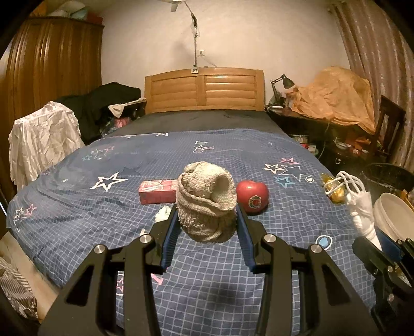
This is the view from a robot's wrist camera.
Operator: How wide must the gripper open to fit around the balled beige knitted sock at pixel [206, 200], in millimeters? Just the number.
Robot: 42
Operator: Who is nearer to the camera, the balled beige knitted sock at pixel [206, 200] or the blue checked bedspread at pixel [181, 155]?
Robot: balled beige knitted sock
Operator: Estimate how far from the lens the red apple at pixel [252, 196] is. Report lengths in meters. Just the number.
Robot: 0.321
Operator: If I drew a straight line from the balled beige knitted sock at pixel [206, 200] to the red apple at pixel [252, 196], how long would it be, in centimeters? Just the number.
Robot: 24.4
